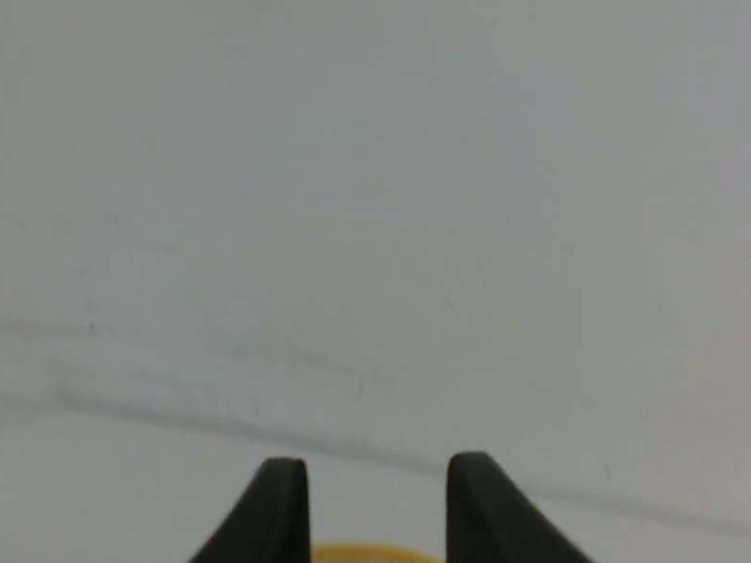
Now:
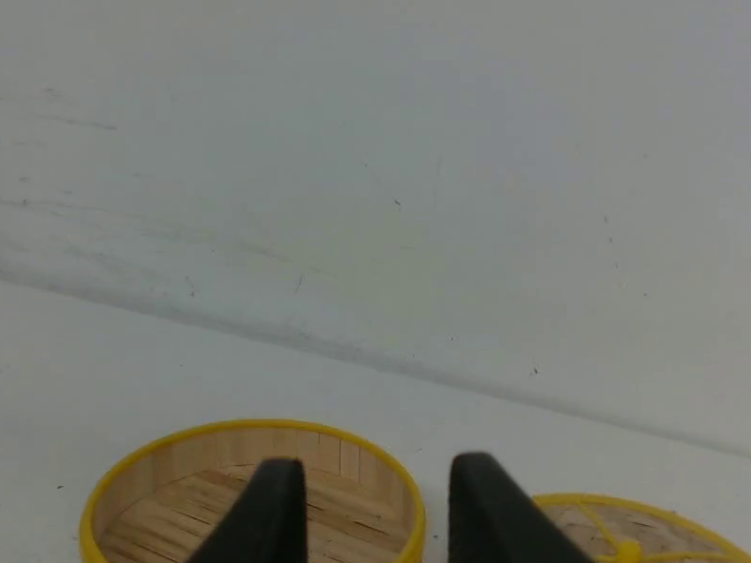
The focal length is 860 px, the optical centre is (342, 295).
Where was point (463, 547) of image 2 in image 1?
on the gripper
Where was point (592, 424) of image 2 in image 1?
[671, 526]
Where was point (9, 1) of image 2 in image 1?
[75, 145]
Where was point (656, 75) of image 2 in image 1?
[699, 173]
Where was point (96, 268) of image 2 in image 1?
[162, 390]
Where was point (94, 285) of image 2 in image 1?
[160, 407]
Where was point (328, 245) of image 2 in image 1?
[386, 356]
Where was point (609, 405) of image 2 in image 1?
[687, 506]
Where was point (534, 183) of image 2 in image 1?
[587, 284]
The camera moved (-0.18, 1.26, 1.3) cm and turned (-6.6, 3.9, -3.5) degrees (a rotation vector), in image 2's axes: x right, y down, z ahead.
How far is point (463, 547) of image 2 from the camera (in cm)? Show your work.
In image 1: it moves with the camera, so can't triangulate
Depth by eye ≈ 10.5 cm
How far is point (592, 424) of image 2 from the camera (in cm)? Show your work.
In image 1: (671, 526)
Lens distortion: small
Corrected for the turn = (671, 526) rotated by (6.6, -3.9, 3.5) degrees = (587, 435)
Disparity in y = 435 - 424 = 11 px
Pixels from centre = 435 - 295 = 140 px
Depth = (focal length · move down - pixels from centre · move ahead) / disparity = (860 · 1.26 - 140 · 1.3) / 11 = (1083.6 - 182) / 11 = 901.6 / 11 = 82.0 cm
